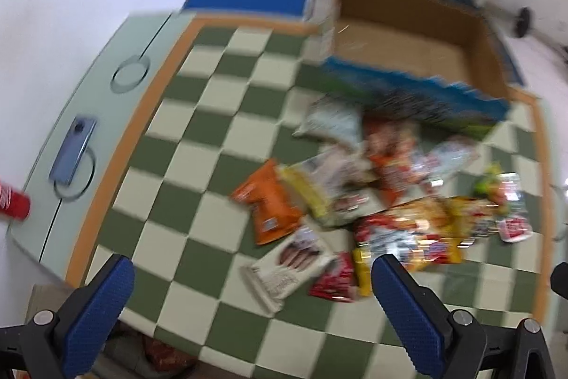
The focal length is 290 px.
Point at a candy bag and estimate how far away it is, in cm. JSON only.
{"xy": [274, 215], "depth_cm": 37.4}
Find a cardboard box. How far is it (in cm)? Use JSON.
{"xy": [410, 56], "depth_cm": 45.8}
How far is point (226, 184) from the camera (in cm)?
42.7
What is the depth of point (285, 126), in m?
0.45
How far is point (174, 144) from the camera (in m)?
0.47
